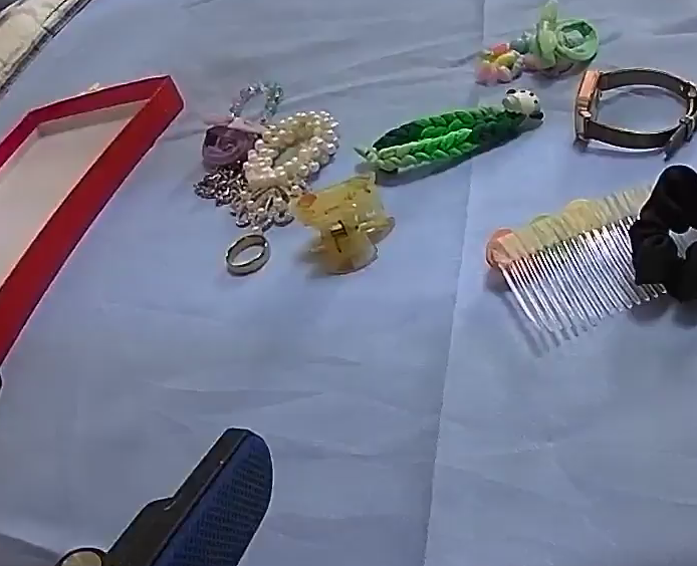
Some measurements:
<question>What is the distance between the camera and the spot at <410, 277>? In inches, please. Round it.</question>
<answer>10</answer>
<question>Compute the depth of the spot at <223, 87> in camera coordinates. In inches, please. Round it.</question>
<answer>18</answer>
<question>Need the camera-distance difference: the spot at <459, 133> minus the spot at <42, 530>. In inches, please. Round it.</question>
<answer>2</answer>
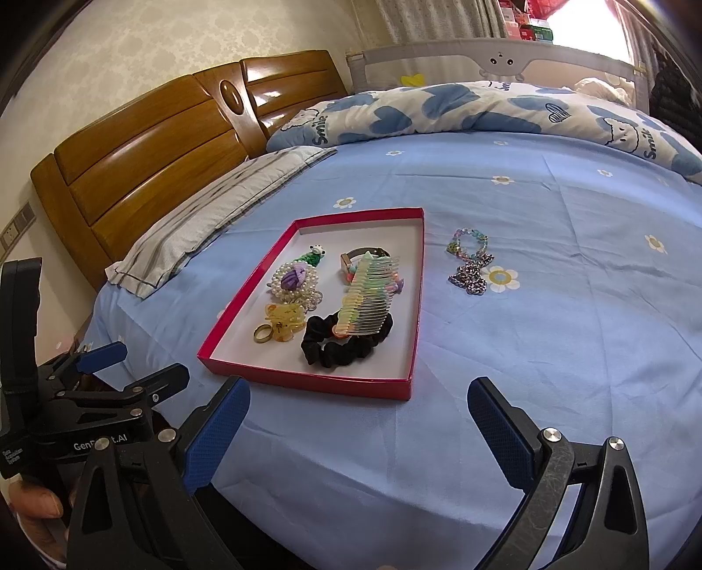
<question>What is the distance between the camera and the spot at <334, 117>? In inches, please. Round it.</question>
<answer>34</answer>
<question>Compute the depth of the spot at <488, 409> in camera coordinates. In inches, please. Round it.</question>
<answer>4</answer>
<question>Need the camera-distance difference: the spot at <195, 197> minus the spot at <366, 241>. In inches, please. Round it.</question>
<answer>14</answer>
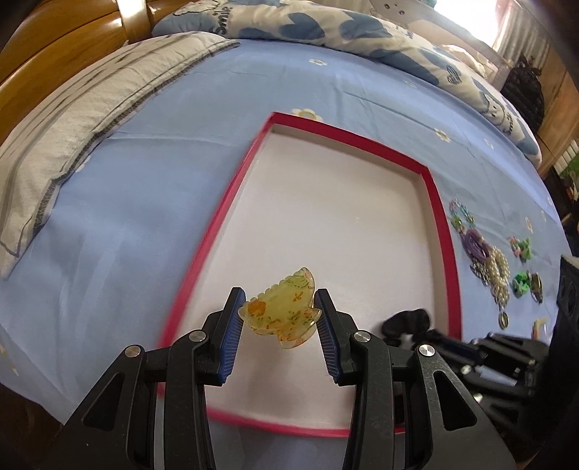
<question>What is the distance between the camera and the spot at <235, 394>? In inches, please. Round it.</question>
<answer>5</answer>
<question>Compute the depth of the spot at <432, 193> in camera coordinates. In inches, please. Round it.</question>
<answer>9</answer>
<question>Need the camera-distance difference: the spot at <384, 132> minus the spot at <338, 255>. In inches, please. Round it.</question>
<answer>5</answer>
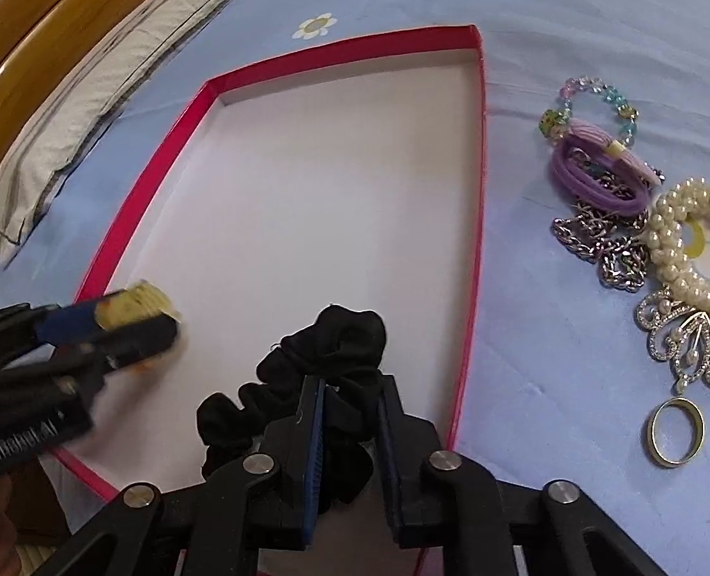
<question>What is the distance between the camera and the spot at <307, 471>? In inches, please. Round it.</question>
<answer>3</answer>
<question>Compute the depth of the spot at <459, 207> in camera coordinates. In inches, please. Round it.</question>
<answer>7</answer>
